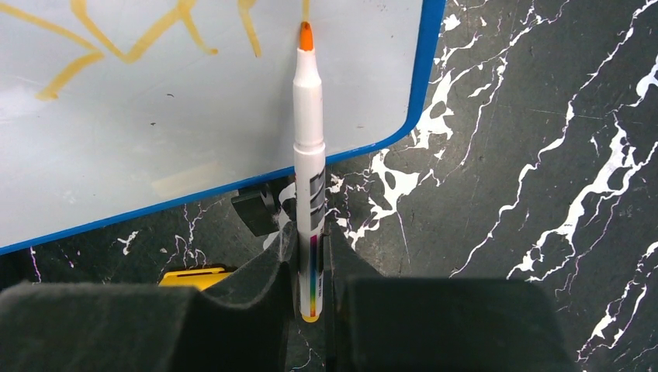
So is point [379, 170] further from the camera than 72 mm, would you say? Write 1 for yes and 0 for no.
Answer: 1
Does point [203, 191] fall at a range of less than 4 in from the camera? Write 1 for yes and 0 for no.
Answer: 0
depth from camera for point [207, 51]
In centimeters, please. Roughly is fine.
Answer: In camera coordinates, point [207, 51] has a depth of 8 cm.
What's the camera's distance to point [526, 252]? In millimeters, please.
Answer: The estimated depth of point [526, 252] from the camera is 188 mm.
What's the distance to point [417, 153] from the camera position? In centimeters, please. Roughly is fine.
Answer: Along the camera's viewing axis, point [417, 153] is 18 cm out.
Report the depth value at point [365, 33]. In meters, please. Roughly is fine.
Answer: Point [365, 33] appears at a camera distance of 0.09 m.
